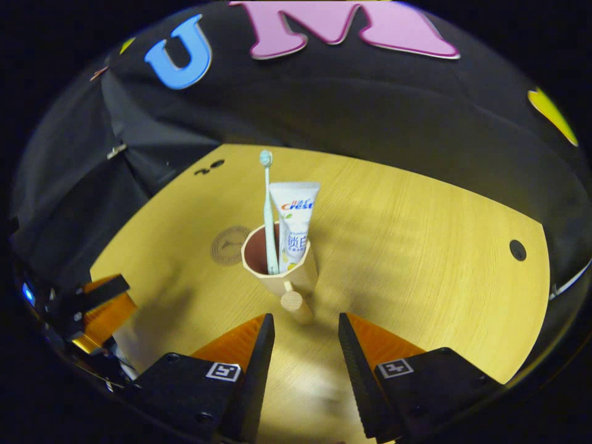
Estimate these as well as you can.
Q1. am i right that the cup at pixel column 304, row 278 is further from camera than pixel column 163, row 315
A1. no

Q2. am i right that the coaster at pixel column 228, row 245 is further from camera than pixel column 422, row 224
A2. yes

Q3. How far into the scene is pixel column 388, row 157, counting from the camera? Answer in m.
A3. approximately 0.398 meters

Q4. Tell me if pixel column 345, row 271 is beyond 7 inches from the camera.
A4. yes

